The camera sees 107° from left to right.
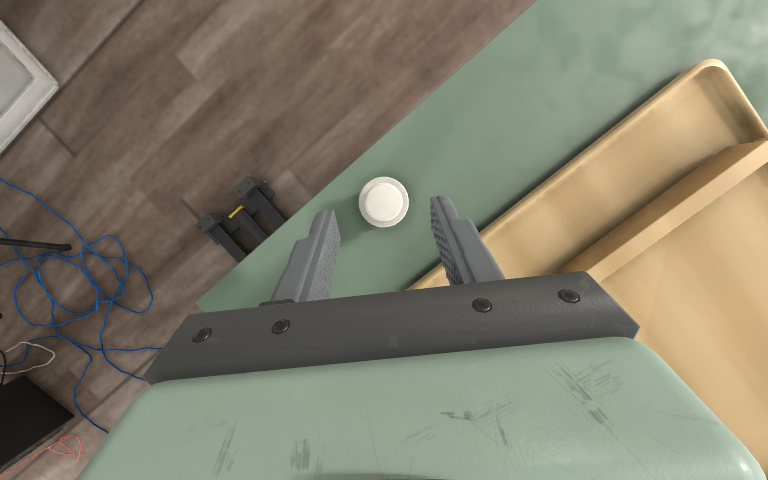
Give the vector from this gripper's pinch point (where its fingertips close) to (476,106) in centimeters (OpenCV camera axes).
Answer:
(6.6, -8.2, 4.0)

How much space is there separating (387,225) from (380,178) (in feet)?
0.103

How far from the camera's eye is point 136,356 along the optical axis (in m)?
1.133

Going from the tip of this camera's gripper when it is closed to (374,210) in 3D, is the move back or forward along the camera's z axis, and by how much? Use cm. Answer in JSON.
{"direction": "forward", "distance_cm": 2.5}

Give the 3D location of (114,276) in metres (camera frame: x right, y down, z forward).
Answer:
(-1.022, 0.138, 1.086)

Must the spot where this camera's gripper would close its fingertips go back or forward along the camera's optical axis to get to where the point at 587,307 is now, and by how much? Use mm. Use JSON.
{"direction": "back", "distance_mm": 98}

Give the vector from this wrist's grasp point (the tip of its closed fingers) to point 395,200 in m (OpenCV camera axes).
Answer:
(0.008, -0.014, 0.023)

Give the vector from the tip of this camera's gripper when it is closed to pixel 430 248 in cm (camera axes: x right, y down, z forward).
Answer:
(3.6, 1.9, 5.6)

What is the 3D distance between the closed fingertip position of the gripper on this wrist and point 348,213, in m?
0.061

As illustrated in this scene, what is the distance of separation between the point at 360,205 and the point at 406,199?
0.031 meters

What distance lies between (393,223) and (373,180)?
31mm

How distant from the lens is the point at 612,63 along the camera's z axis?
0.642ft

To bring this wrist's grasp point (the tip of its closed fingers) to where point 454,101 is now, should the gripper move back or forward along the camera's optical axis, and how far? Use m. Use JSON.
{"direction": "forward", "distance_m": 0.040}

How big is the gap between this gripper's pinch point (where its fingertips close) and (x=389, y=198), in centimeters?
2.8

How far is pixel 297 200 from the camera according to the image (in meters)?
1.019

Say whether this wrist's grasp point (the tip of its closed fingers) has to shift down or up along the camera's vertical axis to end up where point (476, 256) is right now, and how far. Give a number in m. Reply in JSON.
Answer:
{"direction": "down", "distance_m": 0.018}

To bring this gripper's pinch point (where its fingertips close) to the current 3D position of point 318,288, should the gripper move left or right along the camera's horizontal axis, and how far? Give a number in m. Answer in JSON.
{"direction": "left", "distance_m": 0.025}

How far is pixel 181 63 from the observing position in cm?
96.5

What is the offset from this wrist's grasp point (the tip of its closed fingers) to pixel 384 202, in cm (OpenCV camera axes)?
(0.1, -1.2, 2.3)

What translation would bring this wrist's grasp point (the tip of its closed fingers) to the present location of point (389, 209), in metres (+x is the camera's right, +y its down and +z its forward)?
(0.004, -0.008, 0.024)
